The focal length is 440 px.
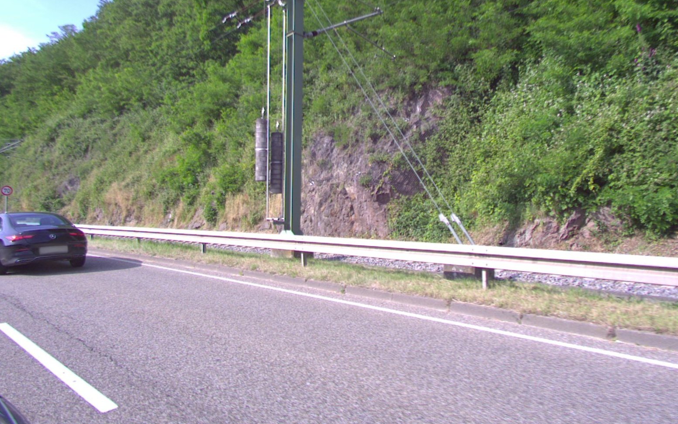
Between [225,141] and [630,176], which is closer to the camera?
[630,176]

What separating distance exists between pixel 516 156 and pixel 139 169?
32.0 metres

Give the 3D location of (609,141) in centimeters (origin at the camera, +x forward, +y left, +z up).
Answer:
(1234, -787, 199)

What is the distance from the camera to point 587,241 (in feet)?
41.1

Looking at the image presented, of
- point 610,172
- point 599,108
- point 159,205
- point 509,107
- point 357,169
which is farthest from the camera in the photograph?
point 159,205

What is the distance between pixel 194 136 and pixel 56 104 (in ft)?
146

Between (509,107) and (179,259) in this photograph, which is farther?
(509,107)

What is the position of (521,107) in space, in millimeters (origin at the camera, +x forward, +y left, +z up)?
(16159, -6924, 3831)

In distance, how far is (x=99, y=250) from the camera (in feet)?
32.2

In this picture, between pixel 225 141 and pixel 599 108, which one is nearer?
pixel 599 108

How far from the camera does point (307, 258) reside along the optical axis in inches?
427

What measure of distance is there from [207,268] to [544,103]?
12.8 metres

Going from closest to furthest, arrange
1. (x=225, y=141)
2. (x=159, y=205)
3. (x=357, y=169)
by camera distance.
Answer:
(x=357, y=169)
(x=225, y=141)
(x=159, y=205)

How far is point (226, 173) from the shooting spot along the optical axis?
27.0 meters

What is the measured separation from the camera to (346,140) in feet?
66.9

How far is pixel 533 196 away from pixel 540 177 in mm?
1202

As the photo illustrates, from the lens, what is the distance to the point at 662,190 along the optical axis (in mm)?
10991

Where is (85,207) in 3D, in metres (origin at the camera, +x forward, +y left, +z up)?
(41.42, 23.39, 0.46)

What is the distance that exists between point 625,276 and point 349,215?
48.6 feet

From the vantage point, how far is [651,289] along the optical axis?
660 centimetres

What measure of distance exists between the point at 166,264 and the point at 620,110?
528 inches

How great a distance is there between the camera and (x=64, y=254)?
9.35 metres

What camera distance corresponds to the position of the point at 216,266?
10.3 meters
